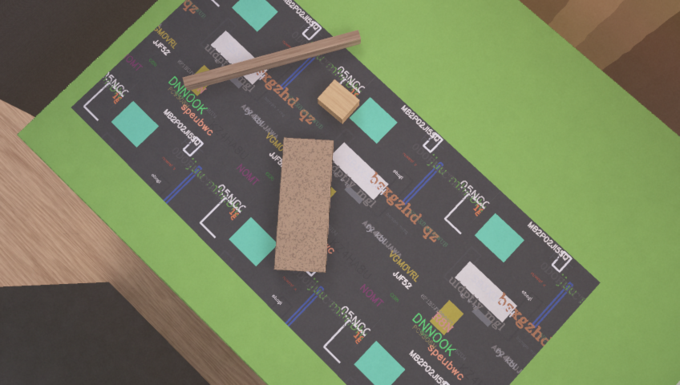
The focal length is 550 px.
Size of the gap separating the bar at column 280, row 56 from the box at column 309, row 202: 108 mm
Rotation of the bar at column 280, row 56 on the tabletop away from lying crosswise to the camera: 16°
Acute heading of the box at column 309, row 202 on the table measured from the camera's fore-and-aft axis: 4°
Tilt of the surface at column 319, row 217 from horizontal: 0°
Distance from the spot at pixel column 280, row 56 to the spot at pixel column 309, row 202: 208 mm
